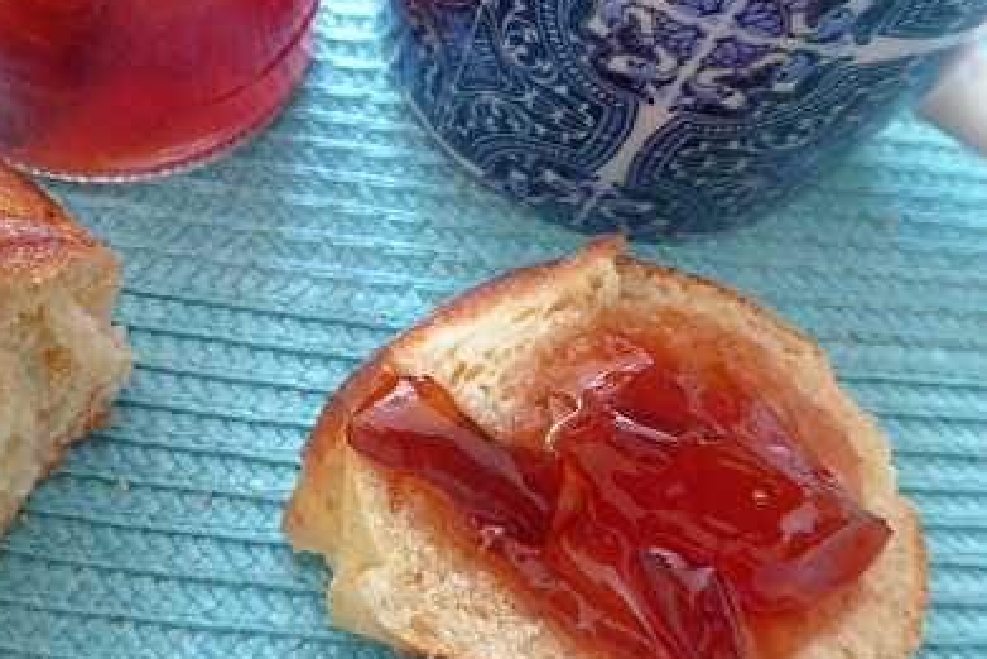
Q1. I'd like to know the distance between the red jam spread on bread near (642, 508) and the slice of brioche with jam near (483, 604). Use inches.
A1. 1 in.

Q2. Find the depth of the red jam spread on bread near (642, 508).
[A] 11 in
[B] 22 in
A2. [A] 11 in

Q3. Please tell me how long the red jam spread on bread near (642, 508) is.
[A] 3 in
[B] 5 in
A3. [A] 3 in

